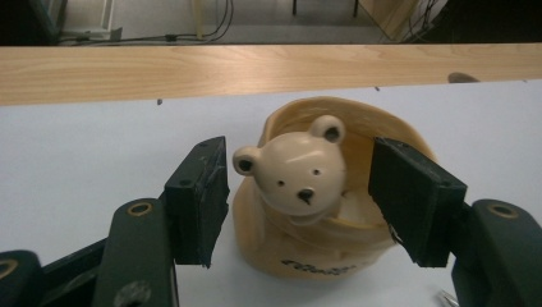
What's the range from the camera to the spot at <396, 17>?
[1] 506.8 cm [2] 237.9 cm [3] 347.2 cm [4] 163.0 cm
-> 4
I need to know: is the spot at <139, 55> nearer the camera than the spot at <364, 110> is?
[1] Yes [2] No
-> 2
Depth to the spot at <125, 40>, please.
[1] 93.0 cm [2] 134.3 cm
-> 2
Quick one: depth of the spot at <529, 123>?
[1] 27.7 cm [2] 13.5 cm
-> 1
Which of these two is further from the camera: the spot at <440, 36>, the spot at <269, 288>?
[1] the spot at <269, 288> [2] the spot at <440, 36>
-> 2
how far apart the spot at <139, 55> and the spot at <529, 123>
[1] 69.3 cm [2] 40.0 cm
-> 2
